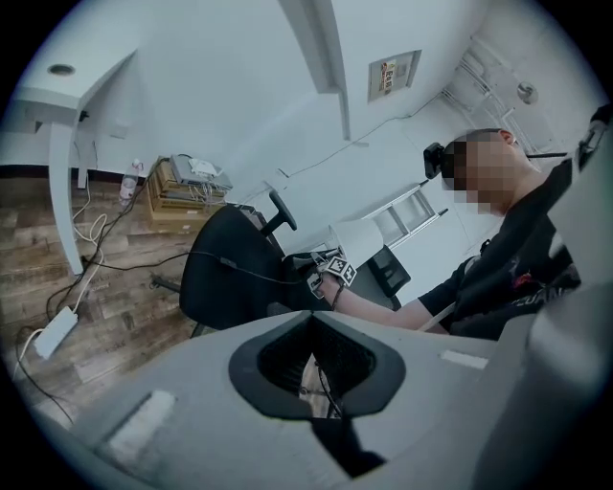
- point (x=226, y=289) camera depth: 0.4 meters
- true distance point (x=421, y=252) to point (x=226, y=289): 1.7 meters
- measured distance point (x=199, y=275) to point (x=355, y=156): 1.6 meters
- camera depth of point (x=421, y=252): 1.3 meters
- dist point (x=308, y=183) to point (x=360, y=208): 0.6 meters
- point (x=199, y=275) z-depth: 0.3 meters
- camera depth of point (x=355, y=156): 1.4 meters
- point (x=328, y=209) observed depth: 1.5 meters
